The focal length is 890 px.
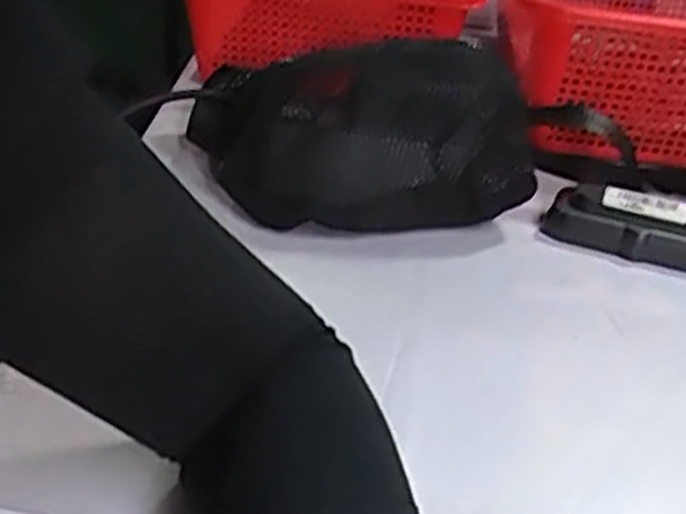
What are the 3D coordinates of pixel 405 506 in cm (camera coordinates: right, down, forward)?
(1.9, 7.6, 27.1)

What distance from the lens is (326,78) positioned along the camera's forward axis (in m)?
0.52

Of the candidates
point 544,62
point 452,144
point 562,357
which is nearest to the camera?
point 562,357

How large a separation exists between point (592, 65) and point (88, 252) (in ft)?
1.40

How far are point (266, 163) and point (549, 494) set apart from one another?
0.851ft

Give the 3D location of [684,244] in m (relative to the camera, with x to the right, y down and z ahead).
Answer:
(0.201, -0.007, 0.527)

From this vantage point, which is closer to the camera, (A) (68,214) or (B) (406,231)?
(A) (68,214)

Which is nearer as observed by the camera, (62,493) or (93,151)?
(93,151)

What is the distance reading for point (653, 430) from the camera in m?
0.41

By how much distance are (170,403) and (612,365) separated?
0.824 ft

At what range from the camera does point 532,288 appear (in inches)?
19.86

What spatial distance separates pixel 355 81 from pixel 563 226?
0.504ft

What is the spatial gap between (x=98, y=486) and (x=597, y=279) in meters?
0.31

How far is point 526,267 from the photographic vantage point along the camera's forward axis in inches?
20.48

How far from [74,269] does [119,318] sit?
0.02 meters

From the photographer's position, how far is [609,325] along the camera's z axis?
0.48 metres

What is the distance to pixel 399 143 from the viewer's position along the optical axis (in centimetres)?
51.0

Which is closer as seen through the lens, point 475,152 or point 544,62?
point 475,152

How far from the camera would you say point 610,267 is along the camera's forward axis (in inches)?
20.64

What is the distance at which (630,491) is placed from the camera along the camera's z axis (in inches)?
14.64

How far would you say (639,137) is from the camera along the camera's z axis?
0.63m

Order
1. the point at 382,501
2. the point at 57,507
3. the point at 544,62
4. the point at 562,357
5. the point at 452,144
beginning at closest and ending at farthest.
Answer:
1. the point at 382,501
2. the point at 57,507
3. the point at 562,357
4. the point at 452,144
5. the point at 544,62

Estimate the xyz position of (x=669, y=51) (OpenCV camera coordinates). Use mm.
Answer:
(211, -133, 579)
